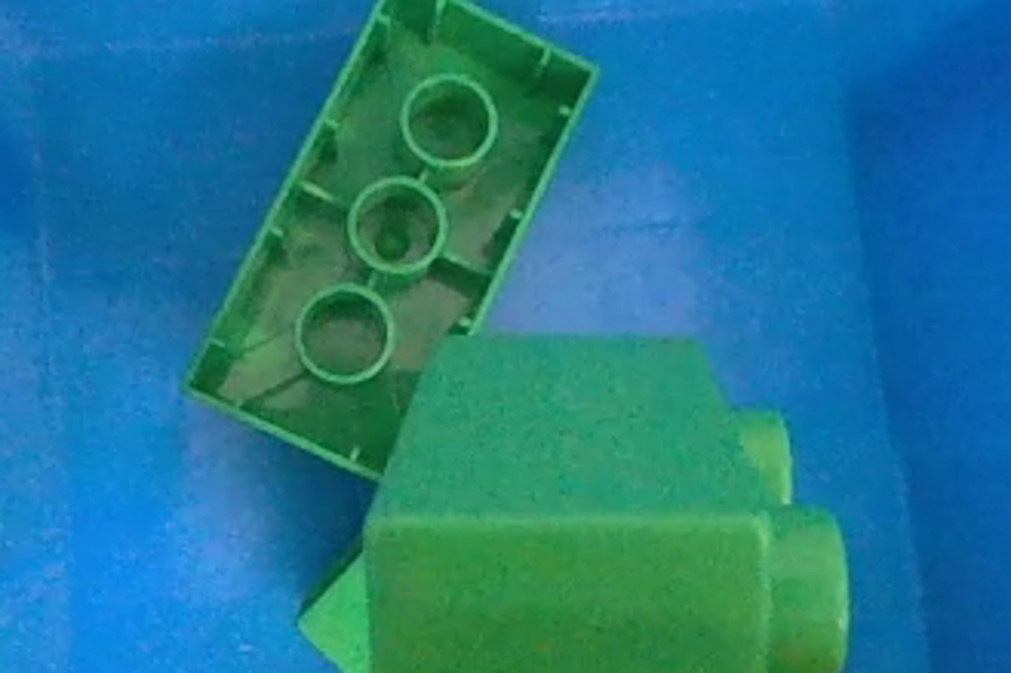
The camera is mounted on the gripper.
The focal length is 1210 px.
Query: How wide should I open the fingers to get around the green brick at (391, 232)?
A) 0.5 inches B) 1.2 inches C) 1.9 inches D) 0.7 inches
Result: B
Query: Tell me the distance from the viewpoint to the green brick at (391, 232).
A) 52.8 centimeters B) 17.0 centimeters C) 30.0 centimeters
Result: B
